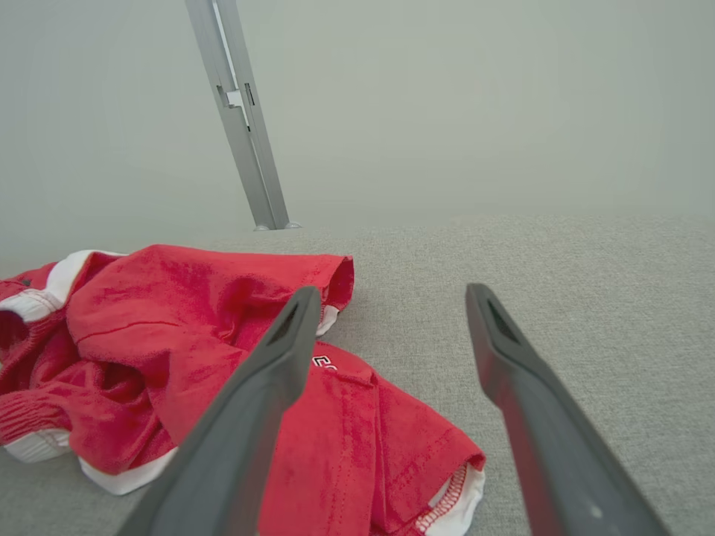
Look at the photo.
- Give an estimate of the distance between the spot at pixel (640, 26) and the spot at pixel (13, 139). Answer in mm. Number only.
= 1117
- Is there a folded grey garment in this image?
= nope
